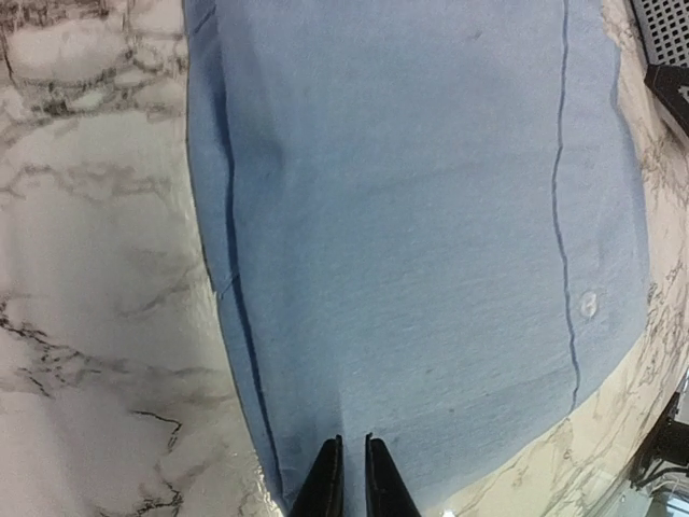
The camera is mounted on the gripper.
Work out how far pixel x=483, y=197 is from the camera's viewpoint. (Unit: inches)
approx. 5.4 inches
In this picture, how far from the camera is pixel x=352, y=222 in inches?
approx. 4.4 inches
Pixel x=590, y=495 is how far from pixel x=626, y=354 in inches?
approx. 5.8 inches
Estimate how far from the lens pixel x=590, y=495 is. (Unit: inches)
approx. 9.8 inches
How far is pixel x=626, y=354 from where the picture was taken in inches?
approx. 9.4 inches
